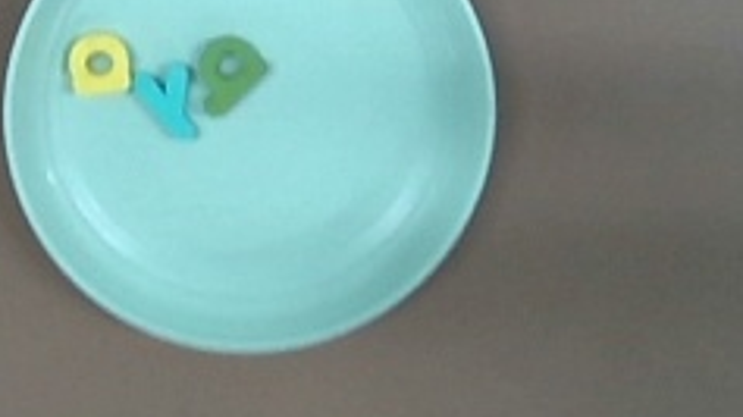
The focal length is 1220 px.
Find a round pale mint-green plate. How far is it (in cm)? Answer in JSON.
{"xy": [255, 236], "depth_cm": 52.3}
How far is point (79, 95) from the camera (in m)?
0.507
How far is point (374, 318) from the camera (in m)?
0.535
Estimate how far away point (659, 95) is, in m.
0.519
